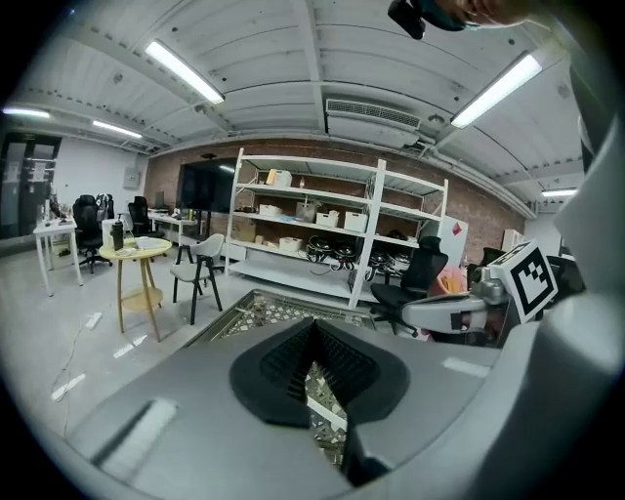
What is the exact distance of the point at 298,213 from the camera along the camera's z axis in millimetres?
1845

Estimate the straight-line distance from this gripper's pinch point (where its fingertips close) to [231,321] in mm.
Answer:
541

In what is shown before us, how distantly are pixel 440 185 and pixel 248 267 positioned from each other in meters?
3.740

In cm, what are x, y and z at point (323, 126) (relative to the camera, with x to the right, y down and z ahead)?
(21.3, -203.5, 205.4)

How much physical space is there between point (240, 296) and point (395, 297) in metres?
1.840

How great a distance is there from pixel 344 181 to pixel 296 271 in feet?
5.703

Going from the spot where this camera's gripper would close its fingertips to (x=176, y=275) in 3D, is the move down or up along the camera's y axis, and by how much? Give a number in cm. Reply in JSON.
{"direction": "down", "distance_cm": 19.9}

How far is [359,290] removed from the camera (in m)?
1.885

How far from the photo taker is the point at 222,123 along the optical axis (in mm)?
2119

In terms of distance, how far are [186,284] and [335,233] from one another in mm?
2396

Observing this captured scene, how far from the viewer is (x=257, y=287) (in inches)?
80.70

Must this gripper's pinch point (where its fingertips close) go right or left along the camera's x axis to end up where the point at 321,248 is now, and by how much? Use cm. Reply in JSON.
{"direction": "right", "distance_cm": 13.1}

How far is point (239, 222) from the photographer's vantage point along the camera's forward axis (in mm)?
2655

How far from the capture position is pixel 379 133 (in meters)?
1.759

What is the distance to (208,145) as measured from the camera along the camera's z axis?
2.573 metres

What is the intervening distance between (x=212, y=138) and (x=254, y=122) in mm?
1039

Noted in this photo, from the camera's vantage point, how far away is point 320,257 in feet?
6.172

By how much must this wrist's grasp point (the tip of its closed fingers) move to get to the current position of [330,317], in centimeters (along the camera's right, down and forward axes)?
(8.2, 27.0, 53.0)

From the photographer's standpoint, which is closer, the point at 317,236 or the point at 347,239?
the point at 317,236

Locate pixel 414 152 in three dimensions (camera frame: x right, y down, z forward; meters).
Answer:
(1.799, -1.657, 1.990)

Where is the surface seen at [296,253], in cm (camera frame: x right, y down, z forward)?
(-19.6, 7.4, 195.8)

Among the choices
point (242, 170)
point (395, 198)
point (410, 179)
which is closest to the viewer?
point (410, 179)

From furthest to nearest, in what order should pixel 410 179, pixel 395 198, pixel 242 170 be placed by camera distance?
1. pixel 242 170
2. pixel 395 198
3. pixel 410 179

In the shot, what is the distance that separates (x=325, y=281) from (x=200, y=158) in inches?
150.13

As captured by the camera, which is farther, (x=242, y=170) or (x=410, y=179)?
(x=242, y=170)

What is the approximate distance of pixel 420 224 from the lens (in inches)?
85.88
